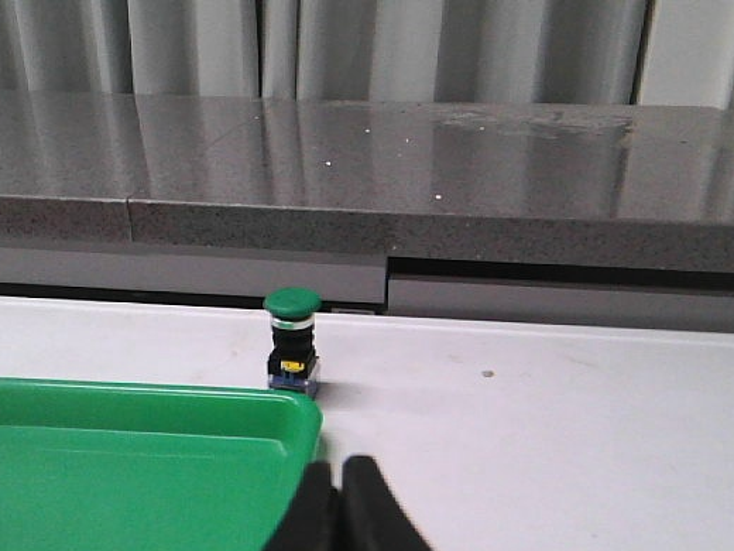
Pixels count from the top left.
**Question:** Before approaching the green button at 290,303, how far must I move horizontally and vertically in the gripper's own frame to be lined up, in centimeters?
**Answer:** Left: 3.1 centimeters, down: 7.6 centimeters

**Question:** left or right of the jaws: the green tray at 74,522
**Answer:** Left

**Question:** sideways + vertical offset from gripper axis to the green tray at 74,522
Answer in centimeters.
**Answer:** Left: 14.3 centimeters, down: 16.0 centimeters

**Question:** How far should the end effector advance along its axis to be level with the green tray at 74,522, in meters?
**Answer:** 0.217 meters

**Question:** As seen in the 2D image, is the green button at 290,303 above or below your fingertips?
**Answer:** Above

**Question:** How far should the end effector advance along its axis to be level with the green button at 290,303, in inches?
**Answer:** 13.1 inches

